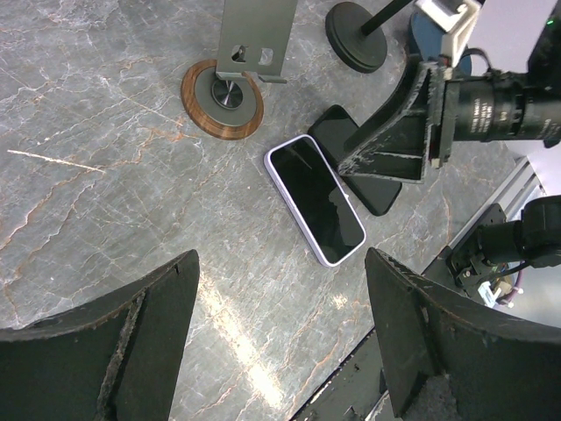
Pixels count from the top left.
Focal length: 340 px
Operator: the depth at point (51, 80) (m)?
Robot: 0.294 m
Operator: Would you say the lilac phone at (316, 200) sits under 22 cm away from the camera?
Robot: no
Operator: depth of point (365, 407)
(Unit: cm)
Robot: 37.8 cm
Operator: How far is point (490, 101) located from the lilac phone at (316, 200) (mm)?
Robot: 194 mm
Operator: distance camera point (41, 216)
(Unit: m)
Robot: 0.269 m
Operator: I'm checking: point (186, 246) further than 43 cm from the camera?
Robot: no
